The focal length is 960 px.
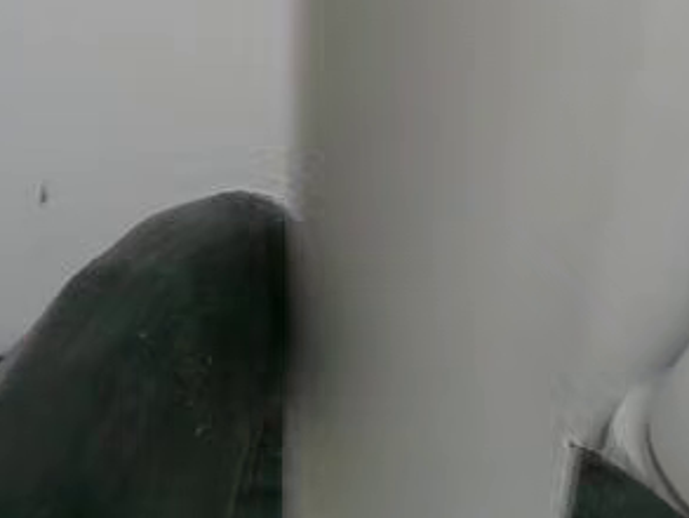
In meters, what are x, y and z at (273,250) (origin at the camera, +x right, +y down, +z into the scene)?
(-0.006, -0.001, 0.087)

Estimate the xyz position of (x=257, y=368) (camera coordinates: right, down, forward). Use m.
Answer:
(-0.007, 0.009, 0.084)

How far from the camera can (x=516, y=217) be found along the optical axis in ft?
0.266

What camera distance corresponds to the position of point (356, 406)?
9.3 centimetres

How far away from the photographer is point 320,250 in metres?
0.089

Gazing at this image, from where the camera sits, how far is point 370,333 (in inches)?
3.52

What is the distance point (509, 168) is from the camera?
0.259 feet

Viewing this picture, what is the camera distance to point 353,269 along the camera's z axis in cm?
8.8

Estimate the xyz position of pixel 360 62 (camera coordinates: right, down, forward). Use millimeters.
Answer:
(1, -17, 81)

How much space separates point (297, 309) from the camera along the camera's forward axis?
91 millimetres

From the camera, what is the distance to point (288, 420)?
0.095 m

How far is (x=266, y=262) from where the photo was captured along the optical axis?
0.086 metres
